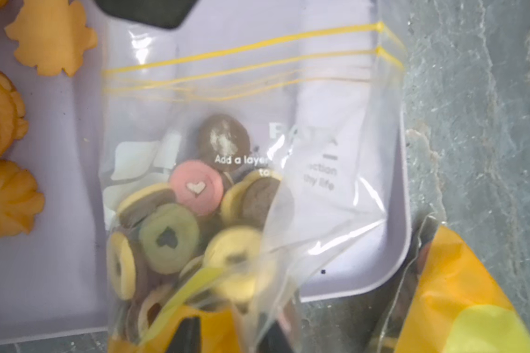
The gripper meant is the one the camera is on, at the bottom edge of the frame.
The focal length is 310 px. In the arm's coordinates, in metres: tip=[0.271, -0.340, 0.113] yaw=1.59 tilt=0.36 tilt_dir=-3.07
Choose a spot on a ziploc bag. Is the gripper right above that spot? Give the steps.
Ziploc bag: pixel (211, 203)
Spot straight below the gripper: (227, 335)
Offset right in the picture ≈ -0.009 m
Offset up in the picture ≈ 0.022 m
Picture right, in the arm's axes = (cos(yaw), sin(yaw)) = (cos(1.59), sin(1.59)) = (-0.019, 1.000)
Picture up, in the arm's axes = (-sin(yaw), cos(yaw)) = (-1.000, -0.019)
Move = offset right × picture right + offset up × picture up = -0.009 × (-0.019, 1.000) + 0.022 × (-1.000, -0.019) = (-0.022, -0.009) m
Target = tip + move = (0.271, -0.340) + (-0.022, -0.009) = (0.249, -0.349) m
Length of the move = √((-0.022)² + (-0.009)²) = 0.024 m
Lined up (within 0.02 m)? 0.024 ≥ 0.02, so no
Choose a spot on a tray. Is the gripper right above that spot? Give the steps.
Tray: pixel (37, 296)
Spot straight below the gripper: (227, 335)
Offset right in the picture ≈ -0.122 m
Offset up in the picture ≈ -0.044 m (as if seen from straight overhead; perspective puts the point's pixel above the landing spot)
Picture right, in the arm's axes = (cos(yaw), sin(yaw)) = (cos(1.59), sin(1.59)) = (-0.019, 1.000)
Picture up, in the arm's axes = (-sin(yaw), cos(yaw)) = (-1.000, -0.019)
Move = offset right × picture right + offset up × picture up = -0.122 × (-0.019, 1.000) + (-0.044) × (-1.000, -0.019) = (0.046, -0.121) m
Target = tip + move = (0.271, -0.340) + (0.046, -0.121) = (0.317, -0.461) m
Length of the move = √(0.046² + (-0.121)²) = 0.129 m
Lined up (within 0.02 m)? 0.129 ≥ 0.02, so no
